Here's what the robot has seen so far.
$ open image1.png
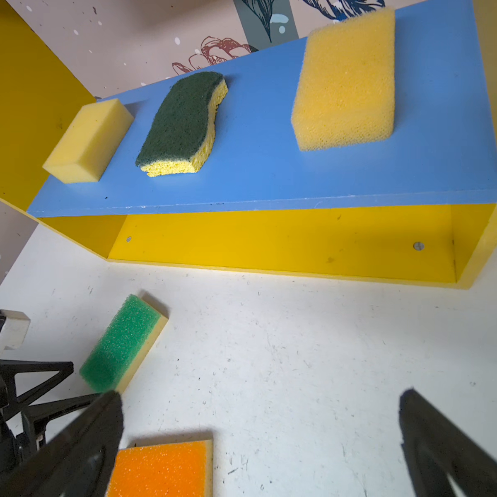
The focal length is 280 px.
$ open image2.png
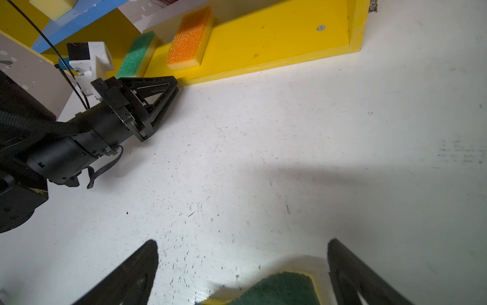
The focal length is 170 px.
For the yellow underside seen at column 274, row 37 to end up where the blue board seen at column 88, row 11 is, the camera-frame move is 23.0 cm left, 0.3 cm up and 4.3 cm back.
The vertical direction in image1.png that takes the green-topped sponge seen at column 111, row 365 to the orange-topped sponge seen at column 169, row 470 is down.
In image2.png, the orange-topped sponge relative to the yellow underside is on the left.
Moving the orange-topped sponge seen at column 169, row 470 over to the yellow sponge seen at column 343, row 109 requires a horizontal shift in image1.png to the right.
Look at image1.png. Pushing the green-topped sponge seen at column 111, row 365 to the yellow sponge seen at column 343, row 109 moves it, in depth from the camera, closer
